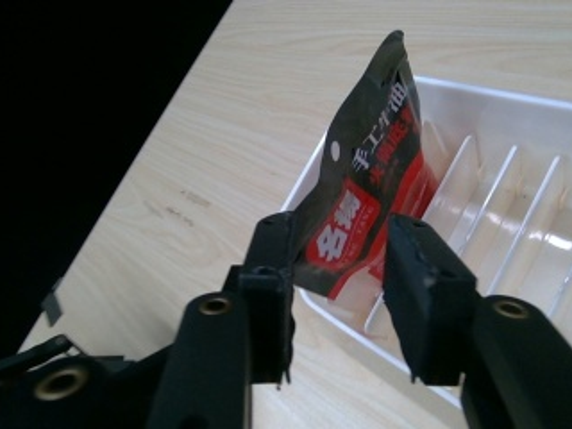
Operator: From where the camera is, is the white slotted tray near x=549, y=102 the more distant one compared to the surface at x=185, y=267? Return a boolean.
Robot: False
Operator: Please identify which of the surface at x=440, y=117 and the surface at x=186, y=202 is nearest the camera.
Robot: The surface at x=440, y=117
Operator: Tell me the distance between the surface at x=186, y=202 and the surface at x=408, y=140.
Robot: 28.2 cm
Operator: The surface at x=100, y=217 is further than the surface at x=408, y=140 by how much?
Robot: 30.0 cm
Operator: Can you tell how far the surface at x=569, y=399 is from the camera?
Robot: 4.7 cm
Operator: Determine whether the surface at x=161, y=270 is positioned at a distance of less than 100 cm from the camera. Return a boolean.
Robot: True
